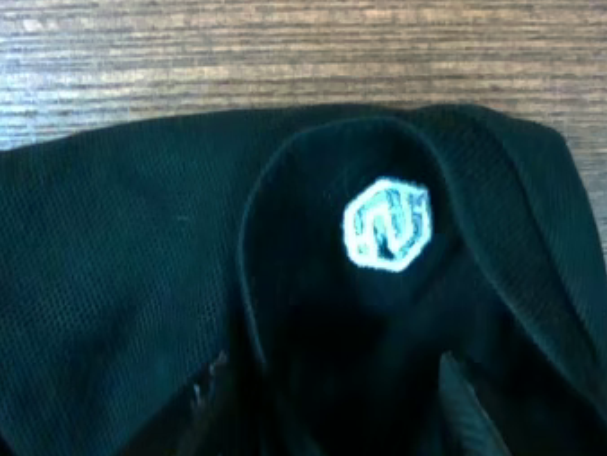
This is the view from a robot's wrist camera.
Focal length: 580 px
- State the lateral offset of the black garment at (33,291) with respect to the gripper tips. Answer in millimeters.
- left 61 mm
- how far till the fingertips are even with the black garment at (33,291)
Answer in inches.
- 0.7 in
